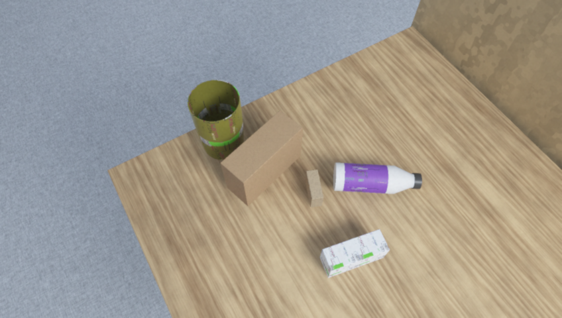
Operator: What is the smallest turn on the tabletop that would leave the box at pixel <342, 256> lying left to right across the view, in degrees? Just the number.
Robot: 19
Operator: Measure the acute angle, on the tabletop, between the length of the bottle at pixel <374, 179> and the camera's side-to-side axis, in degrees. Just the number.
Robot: 4
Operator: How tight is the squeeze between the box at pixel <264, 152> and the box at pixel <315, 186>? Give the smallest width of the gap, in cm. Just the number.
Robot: 4.2
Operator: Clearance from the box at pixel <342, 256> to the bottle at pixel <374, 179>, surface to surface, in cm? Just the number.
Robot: 8.0
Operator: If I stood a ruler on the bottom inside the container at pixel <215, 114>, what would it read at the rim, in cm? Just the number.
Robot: 13.4
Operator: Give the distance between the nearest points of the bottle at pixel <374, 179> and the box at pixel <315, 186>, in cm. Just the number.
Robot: 2.6
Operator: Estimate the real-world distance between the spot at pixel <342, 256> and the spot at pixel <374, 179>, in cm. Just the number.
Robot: 15.5
